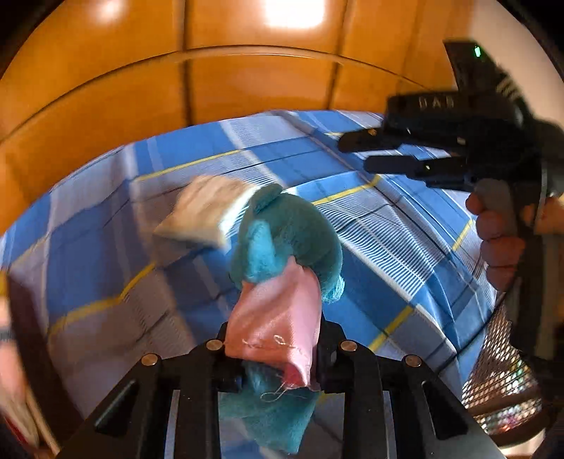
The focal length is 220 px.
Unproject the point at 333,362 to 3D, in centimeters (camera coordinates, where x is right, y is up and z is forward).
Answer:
(2.1, -4.5, 7.3)

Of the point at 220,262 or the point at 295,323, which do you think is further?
the point at 220,262

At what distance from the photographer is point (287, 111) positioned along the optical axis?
398 millimetres

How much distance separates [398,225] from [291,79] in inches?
15.89

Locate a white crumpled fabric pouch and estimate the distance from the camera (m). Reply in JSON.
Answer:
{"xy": [208, 212], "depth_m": 0.184}

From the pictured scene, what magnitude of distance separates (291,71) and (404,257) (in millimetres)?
451

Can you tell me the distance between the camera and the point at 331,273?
0.345ft

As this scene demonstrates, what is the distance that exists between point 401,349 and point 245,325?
14.2 cm

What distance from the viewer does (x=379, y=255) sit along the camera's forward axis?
0.203 m

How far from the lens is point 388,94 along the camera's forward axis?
0.562 m

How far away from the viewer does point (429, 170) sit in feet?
0.474

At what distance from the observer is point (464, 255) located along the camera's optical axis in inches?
8.93

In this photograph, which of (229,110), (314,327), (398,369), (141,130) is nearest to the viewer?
(398,369)

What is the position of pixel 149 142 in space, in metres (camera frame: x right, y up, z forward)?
(-0.208, 0.166, 0.272)

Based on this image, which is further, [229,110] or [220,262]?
[229,110]

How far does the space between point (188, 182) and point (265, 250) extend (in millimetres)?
202

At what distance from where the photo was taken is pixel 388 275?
18.4 centimetres

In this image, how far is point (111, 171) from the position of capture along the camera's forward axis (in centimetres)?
24.3
